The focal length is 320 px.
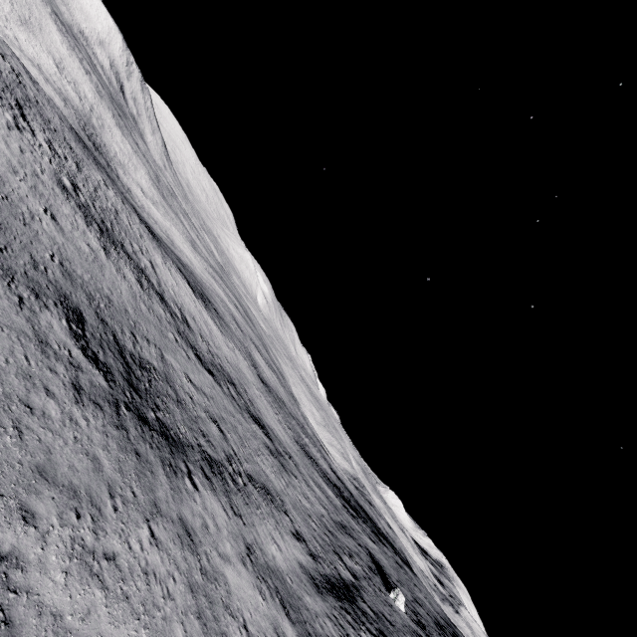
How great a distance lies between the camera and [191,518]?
12469 millimetres

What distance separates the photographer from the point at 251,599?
12.5 meters

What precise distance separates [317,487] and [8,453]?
1402 inches

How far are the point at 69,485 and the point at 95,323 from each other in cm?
921

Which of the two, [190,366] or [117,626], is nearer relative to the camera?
[117,626]

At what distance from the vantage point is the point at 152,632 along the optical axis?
26.5 ft

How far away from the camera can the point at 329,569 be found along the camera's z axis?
73.1 feet

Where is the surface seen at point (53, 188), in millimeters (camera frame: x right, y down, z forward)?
(-17268, -8456, 20734)

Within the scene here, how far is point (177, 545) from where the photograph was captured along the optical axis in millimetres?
10750

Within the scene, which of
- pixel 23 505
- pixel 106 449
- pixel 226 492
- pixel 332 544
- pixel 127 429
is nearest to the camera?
pixel 23 505

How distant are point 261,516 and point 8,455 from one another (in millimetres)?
14055

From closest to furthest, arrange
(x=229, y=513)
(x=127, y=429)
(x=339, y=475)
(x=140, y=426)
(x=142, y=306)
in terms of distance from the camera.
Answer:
(x=127, y=429)
(x=140, y=426)
(x=229, y=513)
(x=142, y=306)
(x=339, y=475)

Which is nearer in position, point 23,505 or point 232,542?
point 23,505

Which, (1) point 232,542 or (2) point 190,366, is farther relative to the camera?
(2) point 190,366

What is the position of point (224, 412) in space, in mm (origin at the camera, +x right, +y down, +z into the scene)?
(-7295, 7295, 24703)

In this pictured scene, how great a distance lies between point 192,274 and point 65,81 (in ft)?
212

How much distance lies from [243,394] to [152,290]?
48.1 ft

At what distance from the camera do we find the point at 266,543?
1669 centimetres

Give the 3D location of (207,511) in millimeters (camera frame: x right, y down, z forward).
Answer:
(-4796, 8324, 13766)

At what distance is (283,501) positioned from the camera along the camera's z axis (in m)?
23.5

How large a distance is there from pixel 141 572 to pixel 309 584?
42.2 ft

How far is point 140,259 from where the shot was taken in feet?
98.4

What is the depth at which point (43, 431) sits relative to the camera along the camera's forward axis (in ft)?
29.5
